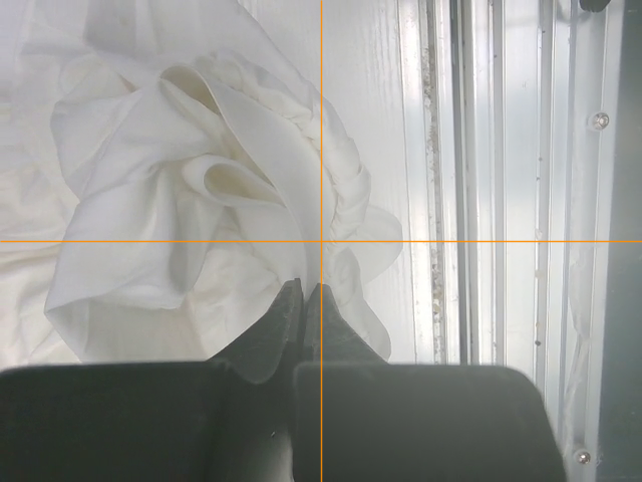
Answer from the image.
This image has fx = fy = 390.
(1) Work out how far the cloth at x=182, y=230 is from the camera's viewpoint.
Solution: Looks like 6.8 inches.
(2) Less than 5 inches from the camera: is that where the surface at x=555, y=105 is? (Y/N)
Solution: N
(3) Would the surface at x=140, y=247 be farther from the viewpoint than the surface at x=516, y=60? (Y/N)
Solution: N
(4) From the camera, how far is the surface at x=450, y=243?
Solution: Roughly 10.0 inches from the viewpoint.
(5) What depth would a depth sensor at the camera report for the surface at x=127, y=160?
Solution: I'd say 6.4 inches.
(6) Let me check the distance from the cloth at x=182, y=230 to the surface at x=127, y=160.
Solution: Approximately 1.4 inches.
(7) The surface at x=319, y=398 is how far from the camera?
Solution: About 1.3 inches from the camera.
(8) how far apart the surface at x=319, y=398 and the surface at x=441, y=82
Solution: Somewhere around 9.4 inches.
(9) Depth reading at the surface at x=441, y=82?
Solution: I'd say 9.1 inches.
